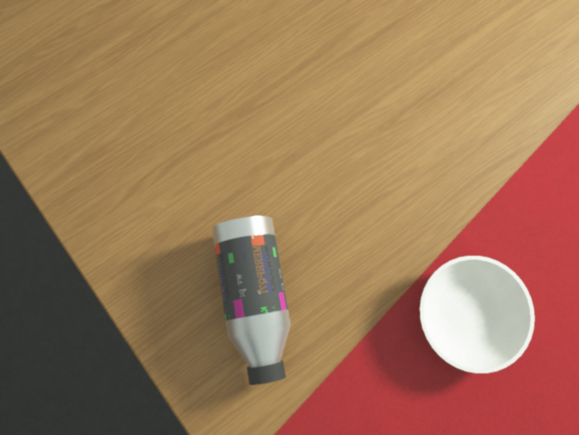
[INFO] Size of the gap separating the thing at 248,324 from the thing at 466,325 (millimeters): 108 mm
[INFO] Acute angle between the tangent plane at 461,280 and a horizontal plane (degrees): 23 deg
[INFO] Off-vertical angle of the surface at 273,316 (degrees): 59 deg
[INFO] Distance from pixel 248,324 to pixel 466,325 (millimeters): 192 mm
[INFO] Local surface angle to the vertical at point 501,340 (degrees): 49 deg
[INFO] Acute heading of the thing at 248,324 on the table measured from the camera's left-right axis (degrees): 80 deg
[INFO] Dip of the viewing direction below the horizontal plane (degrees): 79 deg
